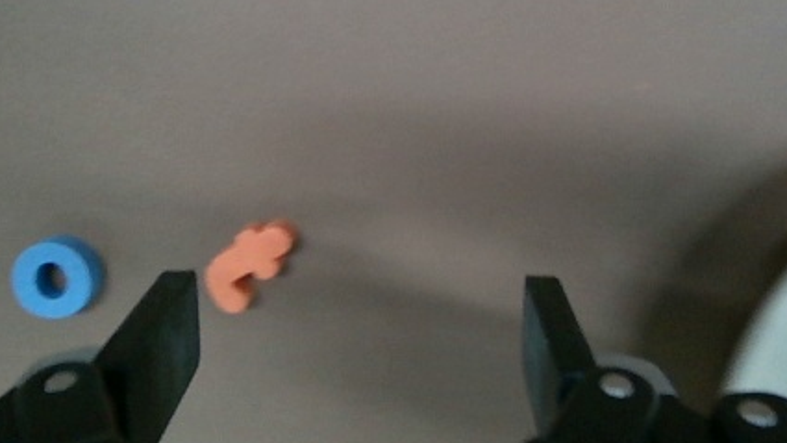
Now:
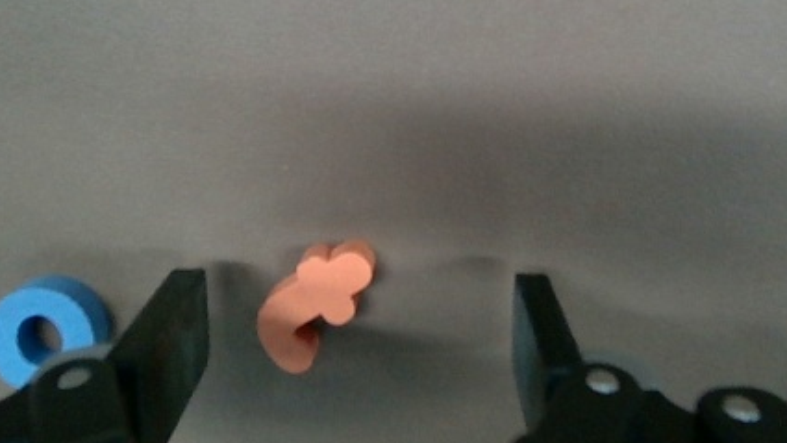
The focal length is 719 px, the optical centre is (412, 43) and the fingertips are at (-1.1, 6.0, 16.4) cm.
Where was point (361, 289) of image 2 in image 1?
[283, 254]
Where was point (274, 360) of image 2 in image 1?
[215, 303]
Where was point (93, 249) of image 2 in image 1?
[93, 217]
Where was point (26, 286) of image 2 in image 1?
[42, 241]
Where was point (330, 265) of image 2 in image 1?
[260, 236]
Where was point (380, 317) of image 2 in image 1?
[301, 274]
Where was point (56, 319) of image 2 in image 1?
[64, 266]
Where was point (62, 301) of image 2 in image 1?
[69, 253]
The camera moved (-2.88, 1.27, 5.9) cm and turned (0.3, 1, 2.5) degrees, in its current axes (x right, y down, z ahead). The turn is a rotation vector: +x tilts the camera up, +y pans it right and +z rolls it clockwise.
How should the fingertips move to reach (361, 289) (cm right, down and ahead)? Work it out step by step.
In image 1: (283, 254)
Lens distortion: small
Corrected for the turn = (283, 254) rotated by (-0.3, -1, -2.5) degrees = (279, 265)
Disparity in x = 279 - 361 = -82 px
Pixels from centre = 279 - 412 = -133 px
Depth = (focal length × move right - pixels from centre × move ahead) / disparity = (719 × (-2.88) - (-133) × 5.9) / (-82) = (-2070.72 - (-784.7)) / (-82) = -1286.02 / (-82) = 15.7 cm
Right of the camera = (x - centre x) × depth / focal length = (361 - 412) × 15.7 / 719 = -1.1 cm
Down from the camera = (y - centre y) × depth / focal length = (289 - 43) × 15.7 / 719 = 5.4 cm
Offset = (right, down, depth) - fingertips = (-1.1, 5.4, 15.7) - (-1.1, 6.0, 16.4) = (0.0, -0.6, -0.7) cm
If I closed now, would that point be between the fingertips? yes
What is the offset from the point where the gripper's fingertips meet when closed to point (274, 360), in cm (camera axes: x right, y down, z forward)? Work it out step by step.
In image 1: (215, 303)
Lens distortion: small
Corrected for the turn = (215, 303) rotated by (-0.3, -1, -2.5) degrees = (213, 317)
Disparity in x = 213 - 274 = -61 px
Pixels from centre = 213 - 412 = -199 px
Depth = (focal length × move right - pixels from centre × move ahead) / disparity = (719 × (-2.88) - (-199) × 5.9) / (-61) = (-2070.72 - (-1174.1)) / (-61) = -896.62 / (-61) = 14.7 cm
Right of the camera = (x - centre x) × depth / focal length = (274 - 412) × 14.7 / 719 = -2.8 cm
Down from the camera = (y - centre y) × depth / focal length = (360 - 43) × 14.7 / 719 = 6.5 cm
Offset = (right, down, depth) - fingertips = (-2.8, 6.5, 14.7) - (-1.1, 6.0, 16.4) = (-1.7, 0.5, -1.7) cm
If I closed now, would that point be between the fingertips? yes
